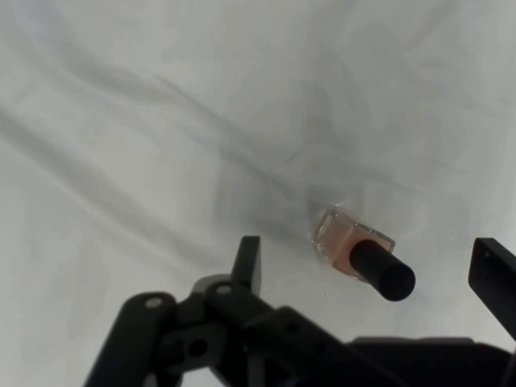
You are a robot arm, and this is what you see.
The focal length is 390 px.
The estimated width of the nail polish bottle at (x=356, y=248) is 2.7 centimeters.
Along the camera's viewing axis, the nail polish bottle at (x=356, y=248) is 20.5 centimeters out.
